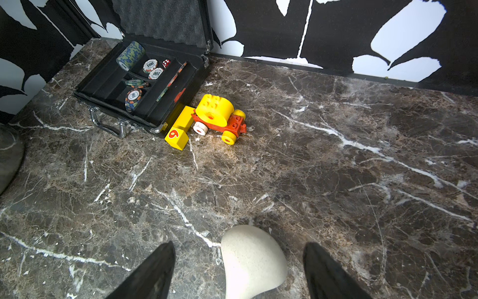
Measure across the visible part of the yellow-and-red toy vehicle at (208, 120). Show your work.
True span ≈ 15.2 cm
Endpoints: (173, 124), (245, 116)
Span in the image = sqrt((245 - 173)^2 + (124 - 116)^2) = 72 px
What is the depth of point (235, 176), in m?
0.299
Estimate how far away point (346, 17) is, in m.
0.301
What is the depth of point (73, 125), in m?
0.416
